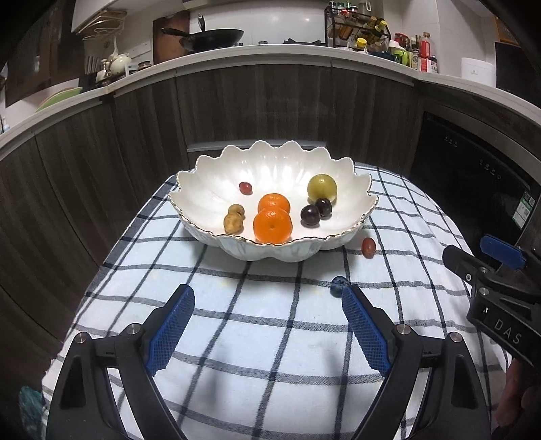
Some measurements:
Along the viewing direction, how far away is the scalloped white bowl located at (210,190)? 0.328 m
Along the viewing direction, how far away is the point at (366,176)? 0.273 m
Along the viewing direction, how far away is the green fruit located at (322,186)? 0.294 m
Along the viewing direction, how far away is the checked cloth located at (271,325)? 0.184 m
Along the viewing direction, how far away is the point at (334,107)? 0.645 m
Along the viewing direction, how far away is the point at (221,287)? 0.218 m
